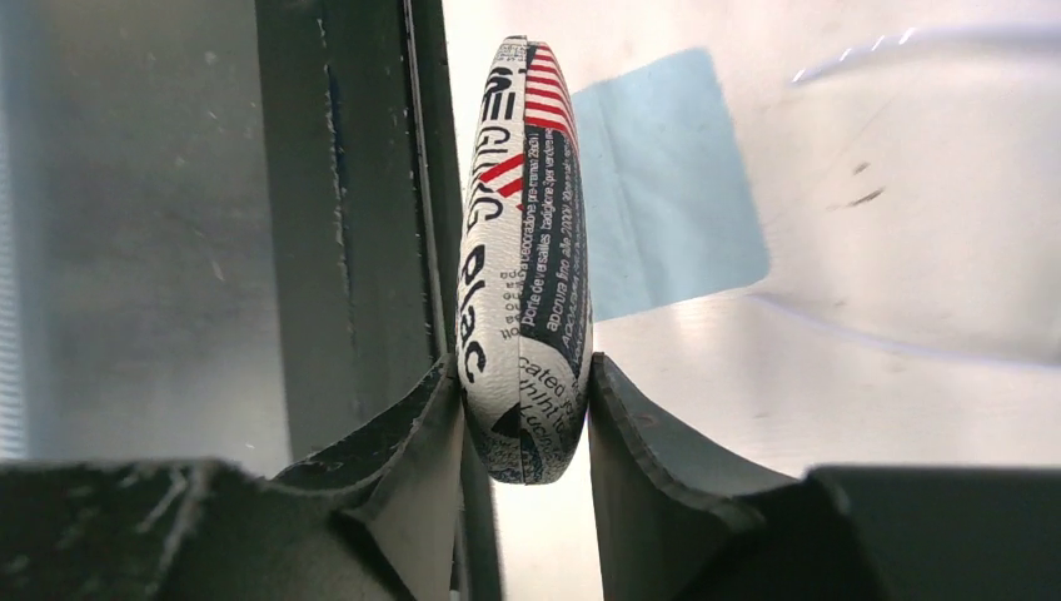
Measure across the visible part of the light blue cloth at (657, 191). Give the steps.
Actual size ≈ 13.8 cm
Opposite edges: (628, 74), (684, 299)
Size in pixels = √((684 - 628)² + (299 - 74)²) = 232 px
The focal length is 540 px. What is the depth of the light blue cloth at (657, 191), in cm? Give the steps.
Depth = focal length × actual size / size in pixels = 540 × 13.8 / 232 = 32.1 cm
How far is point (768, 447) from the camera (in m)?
0.289
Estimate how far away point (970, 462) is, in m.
0.259
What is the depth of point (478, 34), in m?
0.352
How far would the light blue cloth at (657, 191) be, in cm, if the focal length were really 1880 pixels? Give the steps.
Depth = focal length × actual size / size in pixels = 1880 × 13.8 / 232 = 111.8 cm
